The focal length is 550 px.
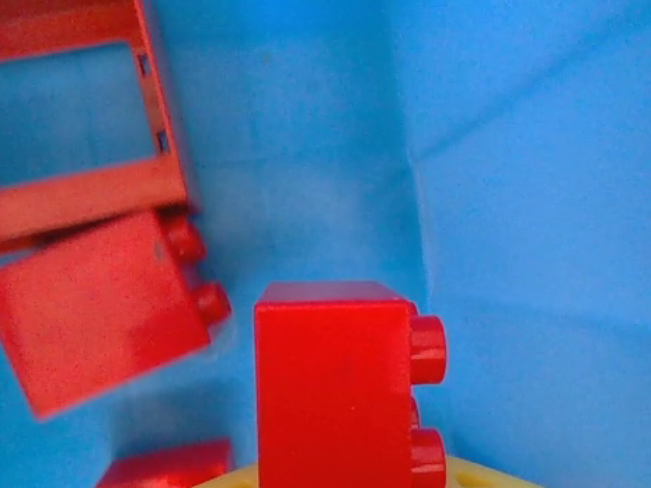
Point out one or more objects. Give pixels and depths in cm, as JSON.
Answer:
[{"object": "red brick", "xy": [336, 432], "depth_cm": 6.2}]

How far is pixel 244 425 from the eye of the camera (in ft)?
0.478

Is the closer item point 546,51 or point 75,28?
point 546,51

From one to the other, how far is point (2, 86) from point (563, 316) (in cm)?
14.0

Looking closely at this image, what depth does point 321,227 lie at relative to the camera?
0.150m

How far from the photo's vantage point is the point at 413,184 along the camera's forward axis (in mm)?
150

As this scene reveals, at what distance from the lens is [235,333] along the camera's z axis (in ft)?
0.482

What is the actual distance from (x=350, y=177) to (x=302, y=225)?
0.060ft

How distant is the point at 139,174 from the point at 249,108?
0.144 feet

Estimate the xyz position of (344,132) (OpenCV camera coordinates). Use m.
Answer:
(0.005, -0.030, 0.151)

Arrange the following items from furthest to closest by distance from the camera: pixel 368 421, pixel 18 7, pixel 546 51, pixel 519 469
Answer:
pixel 18 7, pixel 519 469, pixel 546 51, pixel 368 421

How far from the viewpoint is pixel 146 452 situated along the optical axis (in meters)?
0.142

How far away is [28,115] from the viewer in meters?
0.142

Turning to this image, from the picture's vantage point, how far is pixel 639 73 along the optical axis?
0.217 feet

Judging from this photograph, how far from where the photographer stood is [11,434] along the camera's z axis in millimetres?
139

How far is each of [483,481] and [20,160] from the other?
0.131 meters

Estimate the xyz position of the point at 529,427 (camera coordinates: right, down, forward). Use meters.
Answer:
(0.040, 0.036, 0.104)
